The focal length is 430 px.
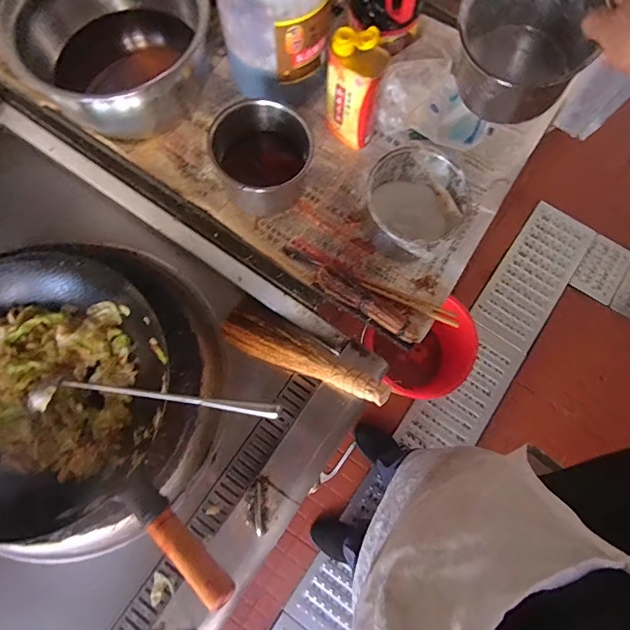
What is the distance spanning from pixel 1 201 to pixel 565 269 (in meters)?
1.793

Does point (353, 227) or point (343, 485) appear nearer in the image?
point (353, 227)

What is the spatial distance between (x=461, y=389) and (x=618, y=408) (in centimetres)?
50.1

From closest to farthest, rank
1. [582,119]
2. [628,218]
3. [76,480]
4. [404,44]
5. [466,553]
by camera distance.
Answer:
[466,553] < [76,480] < [404,44] < [582,119] < [628,218]

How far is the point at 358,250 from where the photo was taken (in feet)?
2.311

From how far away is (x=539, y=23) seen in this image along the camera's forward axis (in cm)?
53.9

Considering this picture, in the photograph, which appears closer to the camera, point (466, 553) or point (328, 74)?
point (466, 553)

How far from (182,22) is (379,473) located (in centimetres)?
130.2

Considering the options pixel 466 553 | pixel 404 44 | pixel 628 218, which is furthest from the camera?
pixel 628 218

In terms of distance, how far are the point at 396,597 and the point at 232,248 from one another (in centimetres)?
58.9

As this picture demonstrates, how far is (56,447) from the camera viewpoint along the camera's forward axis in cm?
64.4

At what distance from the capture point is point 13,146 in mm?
927

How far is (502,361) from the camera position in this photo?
1.541 meters

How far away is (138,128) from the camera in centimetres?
70.5

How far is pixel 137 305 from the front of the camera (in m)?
0.670

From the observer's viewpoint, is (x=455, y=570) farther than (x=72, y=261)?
No

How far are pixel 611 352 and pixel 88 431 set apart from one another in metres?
1.666

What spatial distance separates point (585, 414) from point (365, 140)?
121.5 centimetres

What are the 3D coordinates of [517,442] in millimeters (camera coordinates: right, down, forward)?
(679, 429, 1428)

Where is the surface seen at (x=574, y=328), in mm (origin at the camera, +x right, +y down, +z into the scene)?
(955, 48, 1565)

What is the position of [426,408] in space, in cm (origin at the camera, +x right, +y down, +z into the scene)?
(39.2, 32.8, 149.7)

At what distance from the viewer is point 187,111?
73.5 cm

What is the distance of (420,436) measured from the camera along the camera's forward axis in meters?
1.472
